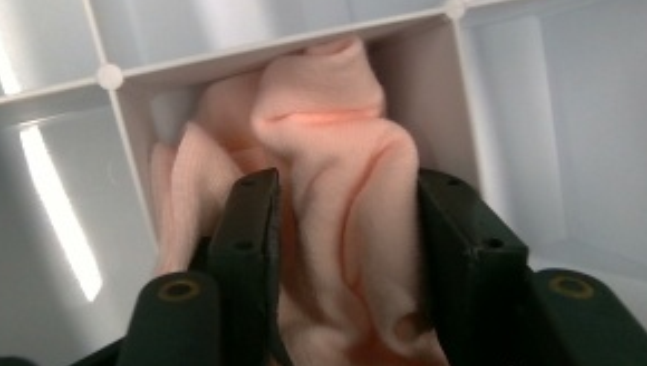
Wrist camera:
Tell me the distance between the spot at [324, 186] and the spot at [418, 300]. [cm]
2.4
Is the spot at [373, 235] farther from the camera than the spot at [514, 179], or is it the other way around?
spot at [514, 179]
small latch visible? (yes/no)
No
